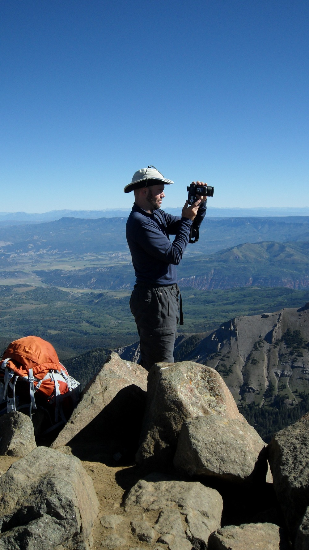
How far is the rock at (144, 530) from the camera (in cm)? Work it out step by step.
Endpoints: (131, 521), (152, 543)
True size ≈ 32.1 cm
Size in pixels = √((152 - 131)² + (543 - 521)²) = 30 px
Focal length ≈ 360 px
Depth = focal length · true size / size in pixels = 360 · 32.1 / 30 = 385.2 cm
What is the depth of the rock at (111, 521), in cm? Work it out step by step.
Endpoints: (100, 519), (122, 519)
True size ≈ 26.3 cm
Size in pixels = 122 - 100 = 22 px
Depth = focal length · true size / size in pixels = 360 · 26.3 / 22 = 430.4 cm
